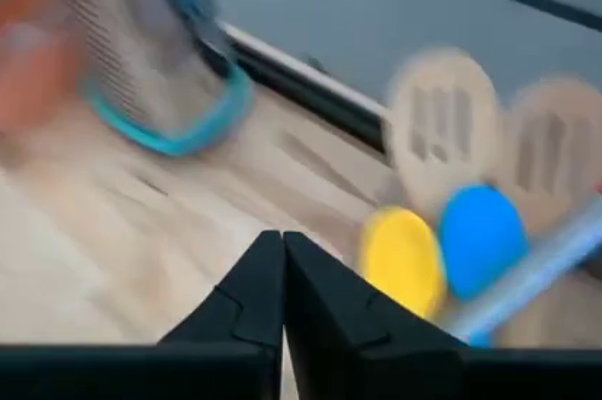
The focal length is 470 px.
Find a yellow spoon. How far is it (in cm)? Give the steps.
Position in the image: (401, 254)
Opposite edges: (365, 230), (445, 284)
Span in pixels = √((445 - 365)² + (284 - 230)²) = 97 px
Real span ≈ 5.2 cm
Depth = focal length · real span / span in pixels = 470 · 5.2 / 97 = 25.2 cm
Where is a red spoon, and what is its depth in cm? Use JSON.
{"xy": [485, 313], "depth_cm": 24.2}
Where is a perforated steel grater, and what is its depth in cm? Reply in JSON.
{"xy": [168, 89], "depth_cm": 37.4}
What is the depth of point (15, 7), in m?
0.524
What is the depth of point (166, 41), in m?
0.344
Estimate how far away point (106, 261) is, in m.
0.387
